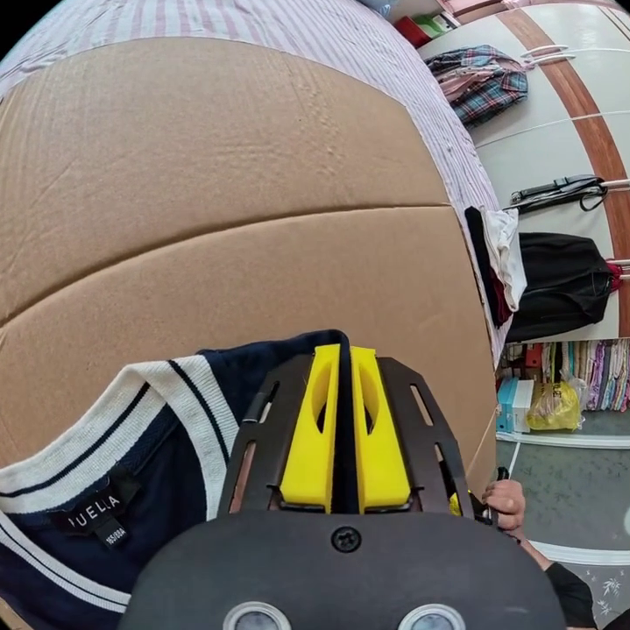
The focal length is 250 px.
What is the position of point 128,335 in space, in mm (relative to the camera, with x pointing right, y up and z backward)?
(-151, -11, -167)

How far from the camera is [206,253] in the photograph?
0.710 feet

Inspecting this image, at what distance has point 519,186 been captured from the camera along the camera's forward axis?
157.3 centimetres

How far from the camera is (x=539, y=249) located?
4.914 feet

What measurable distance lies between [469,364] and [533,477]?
2.33 metres

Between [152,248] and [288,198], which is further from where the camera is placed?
[288,198]

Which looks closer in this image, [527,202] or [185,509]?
[185,509]

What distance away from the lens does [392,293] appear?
1.223 feet

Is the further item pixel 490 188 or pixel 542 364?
pixel 542 364

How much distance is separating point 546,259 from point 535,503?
2.14 metres

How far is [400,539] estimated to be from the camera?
0.130 ft

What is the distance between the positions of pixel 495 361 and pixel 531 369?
2.44m

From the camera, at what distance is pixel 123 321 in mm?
167

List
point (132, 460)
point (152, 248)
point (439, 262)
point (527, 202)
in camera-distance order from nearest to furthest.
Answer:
point (132, 460), point (152, 248), point (439, 262), point (527, 202)

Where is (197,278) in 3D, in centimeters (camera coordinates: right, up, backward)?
(-10.5, 3.5, -20.9)

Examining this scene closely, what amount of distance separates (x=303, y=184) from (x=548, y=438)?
10.327 feet

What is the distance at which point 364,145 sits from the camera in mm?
390

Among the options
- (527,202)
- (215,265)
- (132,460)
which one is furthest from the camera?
(527,202)

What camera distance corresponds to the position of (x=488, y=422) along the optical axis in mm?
612

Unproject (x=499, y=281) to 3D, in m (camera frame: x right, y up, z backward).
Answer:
(0.620, 0.133, -0.694)

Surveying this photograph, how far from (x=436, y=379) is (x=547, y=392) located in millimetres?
2614

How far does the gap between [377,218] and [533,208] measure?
2.28m

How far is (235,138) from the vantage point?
0.799 ft
